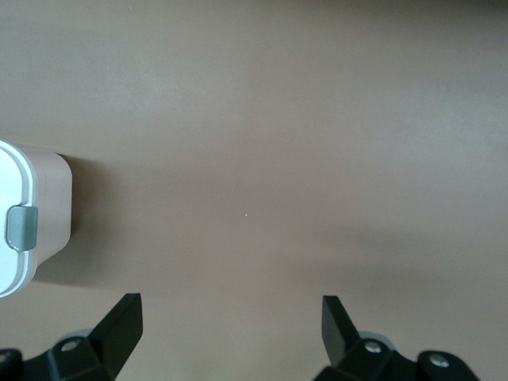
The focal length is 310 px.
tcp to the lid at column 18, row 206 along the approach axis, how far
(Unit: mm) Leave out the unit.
270
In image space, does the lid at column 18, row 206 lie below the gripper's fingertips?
no
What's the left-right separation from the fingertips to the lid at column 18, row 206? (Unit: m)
left: 0.321
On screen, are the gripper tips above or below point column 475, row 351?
above
